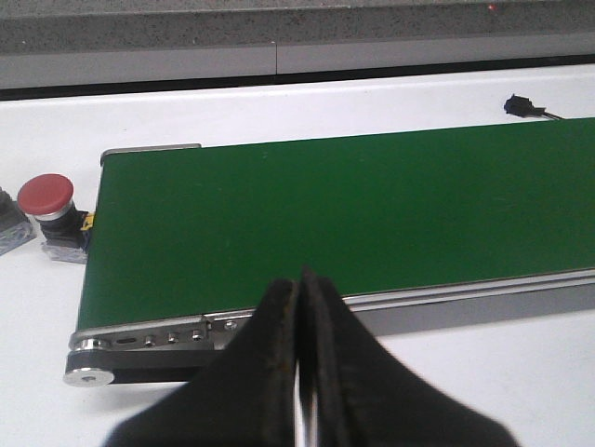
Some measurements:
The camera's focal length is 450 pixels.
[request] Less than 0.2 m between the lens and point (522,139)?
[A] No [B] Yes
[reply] A
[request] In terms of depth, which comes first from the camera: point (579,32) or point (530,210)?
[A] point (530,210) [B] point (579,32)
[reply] A
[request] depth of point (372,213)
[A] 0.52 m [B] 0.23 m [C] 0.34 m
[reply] C
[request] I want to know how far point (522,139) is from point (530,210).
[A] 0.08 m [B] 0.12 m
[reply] A
